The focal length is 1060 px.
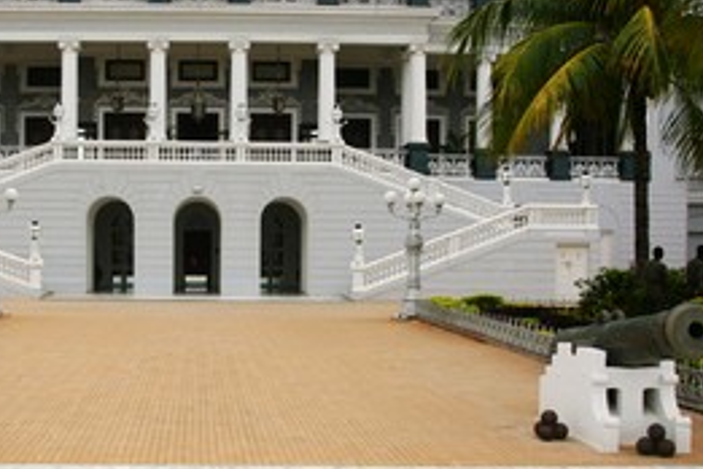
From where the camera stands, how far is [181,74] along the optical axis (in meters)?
38.4

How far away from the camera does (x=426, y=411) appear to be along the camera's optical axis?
468 inches

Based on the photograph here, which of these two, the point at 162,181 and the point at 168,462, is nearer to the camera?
the point at 168,462

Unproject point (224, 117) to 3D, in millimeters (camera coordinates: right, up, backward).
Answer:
(-4617, 4267, -38219)

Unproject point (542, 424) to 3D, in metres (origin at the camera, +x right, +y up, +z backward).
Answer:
(1.77, -1.78, -10.39)

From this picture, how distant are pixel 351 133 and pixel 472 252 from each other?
12.3 metres

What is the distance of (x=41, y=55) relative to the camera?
124ft

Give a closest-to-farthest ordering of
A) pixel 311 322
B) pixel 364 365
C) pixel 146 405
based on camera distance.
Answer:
pixel 146 405 < pixel 364 365 < pixel 311 322

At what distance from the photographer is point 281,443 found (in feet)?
32.5

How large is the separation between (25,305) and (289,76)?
16850 millimetres

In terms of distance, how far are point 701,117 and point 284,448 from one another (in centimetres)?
1130

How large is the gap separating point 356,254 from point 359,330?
27.5 ft

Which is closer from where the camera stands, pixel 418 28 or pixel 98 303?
pixel 98 303

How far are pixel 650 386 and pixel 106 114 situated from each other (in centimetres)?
3065

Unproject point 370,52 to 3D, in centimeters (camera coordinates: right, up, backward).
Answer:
(63, 657, -3854)

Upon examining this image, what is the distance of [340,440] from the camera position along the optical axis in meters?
10.1

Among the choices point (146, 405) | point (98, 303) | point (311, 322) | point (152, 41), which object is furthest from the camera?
point (152, 41)

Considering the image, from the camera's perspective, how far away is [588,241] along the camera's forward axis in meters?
29.5

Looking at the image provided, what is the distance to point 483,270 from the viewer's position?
2872 cm

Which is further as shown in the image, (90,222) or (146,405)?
(90,222)

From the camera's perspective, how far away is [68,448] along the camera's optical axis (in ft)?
30.4

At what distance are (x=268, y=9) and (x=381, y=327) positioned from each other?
1665 cm

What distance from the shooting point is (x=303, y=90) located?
39492 millimetres
